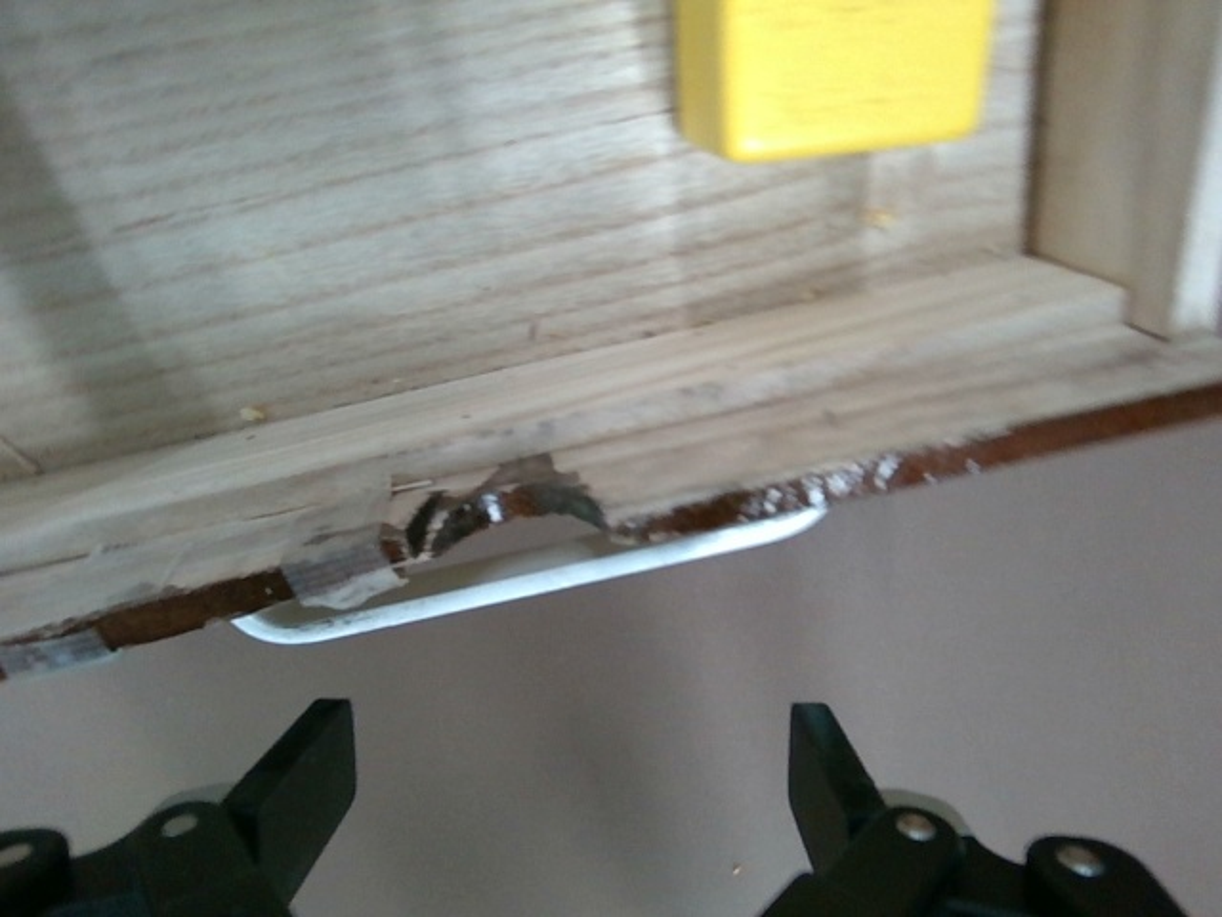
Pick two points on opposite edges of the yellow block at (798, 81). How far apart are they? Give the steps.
Real size: about 6.2 cm
Edges: (678, 81), (984, 81)
Size in pixels = 984 - 678 = 306 px
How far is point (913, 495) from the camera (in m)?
0.354
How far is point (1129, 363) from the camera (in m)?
0.159
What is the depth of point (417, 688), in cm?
37.1
